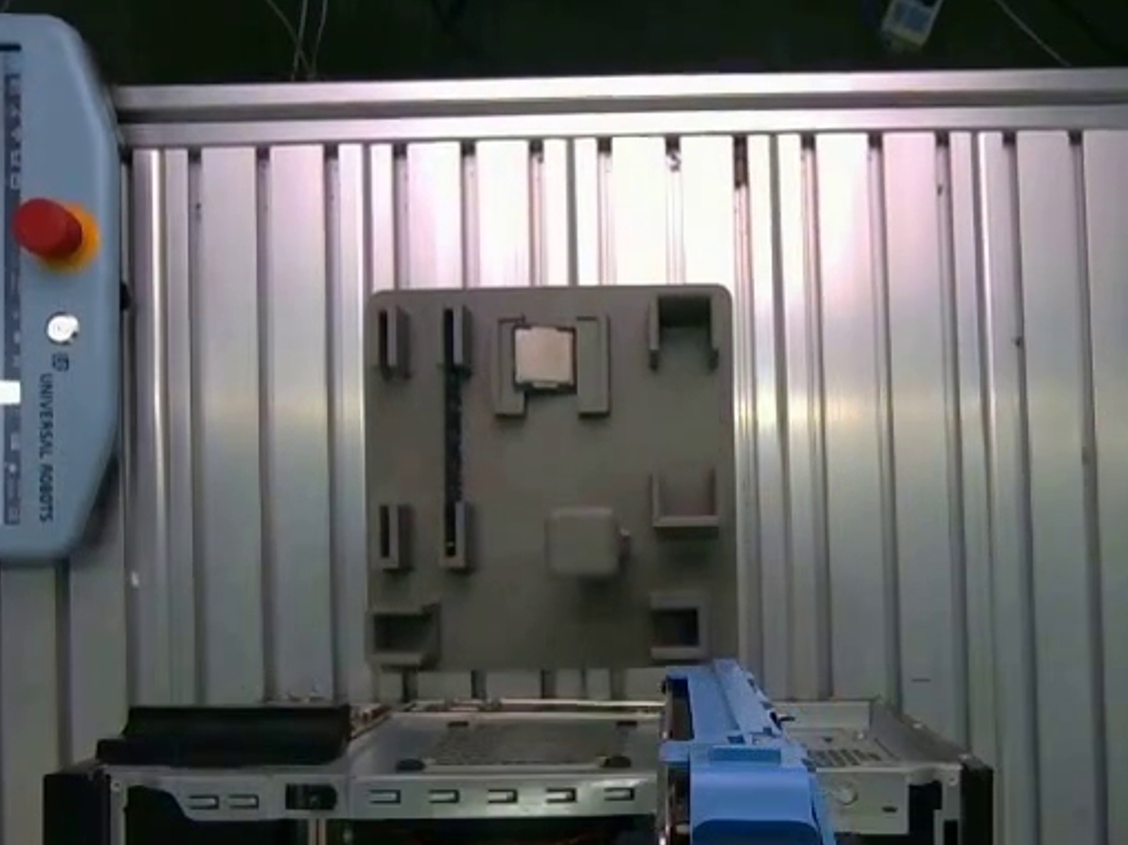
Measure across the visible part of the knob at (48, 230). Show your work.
True size ≈ 3.1 cm
Edge pixels: (48, 200), (48, 259)
Size in pixels = 259 - 200 = 59 px
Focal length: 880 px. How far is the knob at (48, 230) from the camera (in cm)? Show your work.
Depth = focal length * true size / size in pixels = 880 * 3.1 / 59 = 46.2 cm
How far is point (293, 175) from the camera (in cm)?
50.9
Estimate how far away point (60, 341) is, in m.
0.47
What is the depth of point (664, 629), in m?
0.47
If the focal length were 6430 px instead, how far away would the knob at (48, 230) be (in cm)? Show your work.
Depth = focal length * true size / size in pixels = 6430 * 3.1 / 59 = 337.8 cm
